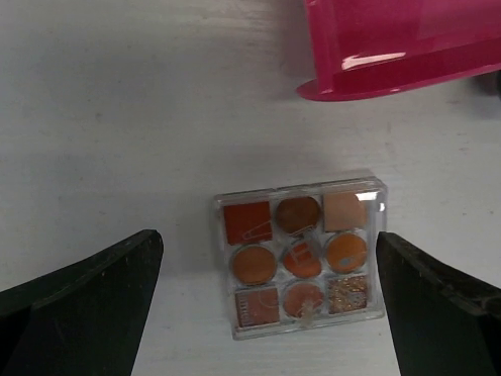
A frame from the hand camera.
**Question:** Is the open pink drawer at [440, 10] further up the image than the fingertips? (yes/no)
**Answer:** Yes.

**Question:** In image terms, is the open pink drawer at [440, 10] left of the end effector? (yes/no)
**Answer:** No

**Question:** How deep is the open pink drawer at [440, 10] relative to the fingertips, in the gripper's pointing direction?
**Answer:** Approximately 0.067 meters.

